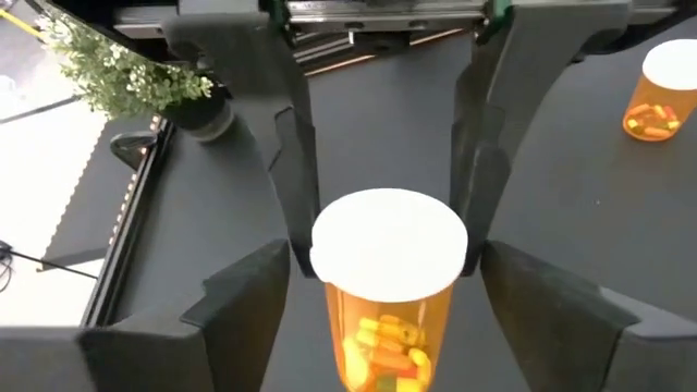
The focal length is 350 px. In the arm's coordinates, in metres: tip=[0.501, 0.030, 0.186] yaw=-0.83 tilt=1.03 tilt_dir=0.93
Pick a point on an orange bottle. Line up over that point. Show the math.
Orange bottle: at (388, 294)
Spot straight below the gripper: (384, 260)
Offset right in the picture: about 0.003 m
Offset up in the picture: about -0.018 m
Picture right, in the arm's axes = (cos(yaw), sin(yaw)) = (cos(-0.83), sin(-0.83)) = (0.675, -0.738)
Picture up, in the arm's axes = (-sin(yaw), cos(yaw)) = (0.738, 0.675)
Move = offset right * picture right + offset up * picture up = 0.003 * (0.675, -0.738) + (-0.018) * (0.738, 0.675) = (-0.011, -0.014) m
New position = tip + move = (0.501, 0.030) + (-0.011, -0.014) = (0.490, 0.016) m
Length of the move = sqrt((-0.011)^2 + (-0.014)^2) = 0.018 m
Already lined up (within 0.02 m)? 0.018 < 0.02, so yes
